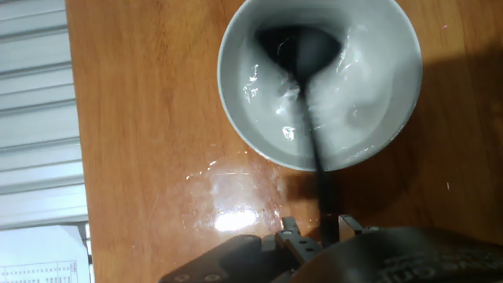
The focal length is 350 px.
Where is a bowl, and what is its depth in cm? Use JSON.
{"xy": [364, 90], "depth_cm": 37.2}
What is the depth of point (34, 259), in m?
0.41
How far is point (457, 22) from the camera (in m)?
0.39
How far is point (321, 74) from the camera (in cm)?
37.8
